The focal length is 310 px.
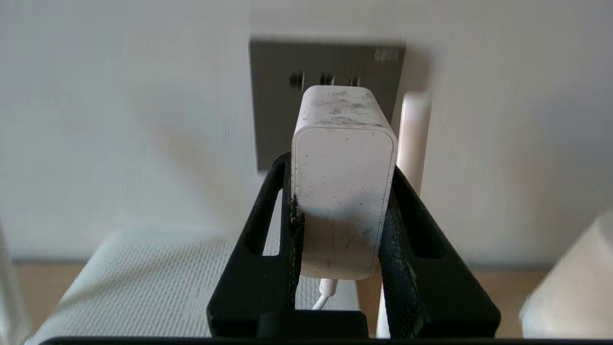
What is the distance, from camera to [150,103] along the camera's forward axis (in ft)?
0.661

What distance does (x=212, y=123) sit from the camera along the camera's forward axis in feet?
0.693

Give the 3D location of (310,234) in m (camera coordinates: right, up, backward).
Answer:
(0.001, -0.019, -0.102)

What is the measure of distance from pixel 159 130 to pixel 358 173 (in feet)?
0.560

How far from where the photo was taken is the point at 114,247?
24.7cm

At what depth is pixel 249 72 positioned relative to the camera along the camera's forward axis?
19.4 cm

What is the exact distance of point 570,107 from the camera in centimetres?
22.4

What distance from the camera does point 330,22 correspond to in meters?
0.181

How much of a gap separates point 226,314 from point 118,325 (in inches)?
7.03

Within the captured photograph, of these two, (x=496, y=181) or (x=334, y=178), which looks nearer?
(x=334, y=178)

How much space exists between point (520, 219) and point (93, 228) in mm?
368

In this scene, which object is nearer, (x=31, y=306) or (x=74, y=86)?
(x=74, y=86)

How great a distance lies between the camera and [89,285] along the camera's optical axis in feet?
0.719

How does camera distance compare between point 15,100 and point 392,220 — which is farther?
point 15,100

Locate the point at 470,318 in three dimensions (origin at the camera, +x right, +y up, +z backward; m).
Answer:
(0.033, -0.029, -0.063)

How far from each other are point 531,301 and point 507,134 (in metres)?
0.121

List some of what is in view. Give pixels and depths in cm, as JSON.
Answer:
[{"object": "white router", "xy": [144, 273], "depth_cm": 22.7}, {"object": "dark grey wall socket", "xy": [276, 105], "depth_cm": 19.7}, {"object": "white adapter", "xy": [343, 191], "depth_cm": 9.4}]

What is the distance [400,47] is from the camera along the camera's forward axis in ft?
0.605
